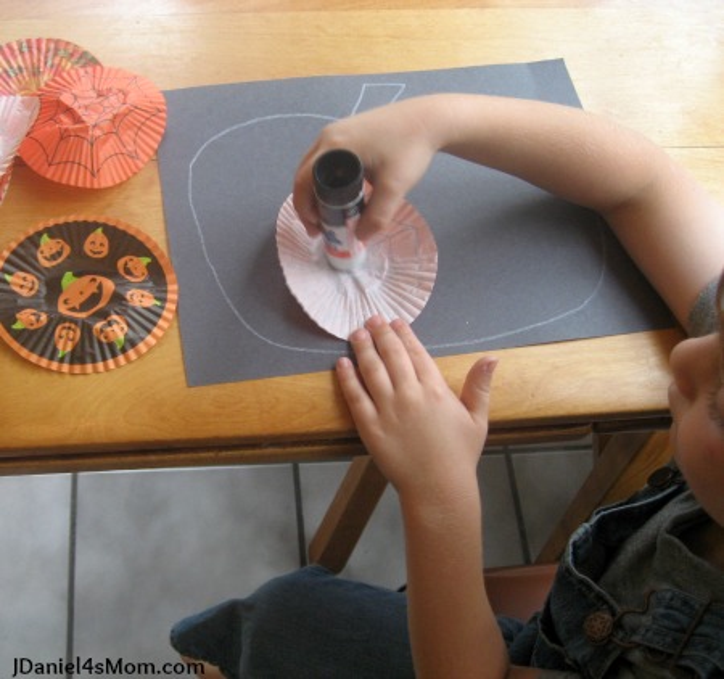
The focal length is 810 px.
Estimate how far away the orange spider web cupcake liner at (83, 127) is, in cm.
74.5
